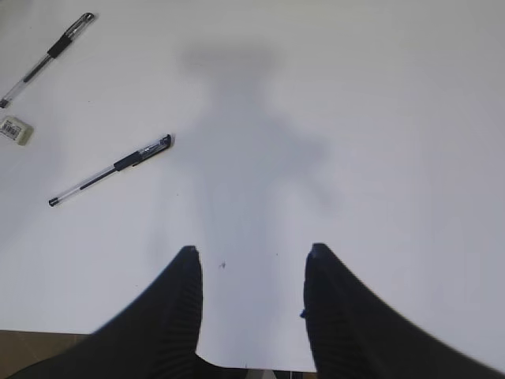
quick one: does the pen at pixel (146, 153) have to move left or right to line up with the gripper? Right
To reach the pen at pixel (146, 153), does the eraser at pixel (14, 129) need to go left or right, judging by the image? Right
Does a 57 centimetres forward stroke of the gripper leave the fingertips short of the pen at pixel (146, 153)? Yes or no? No
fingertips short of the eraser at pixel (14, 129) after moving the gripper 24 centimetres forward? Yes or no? Yes
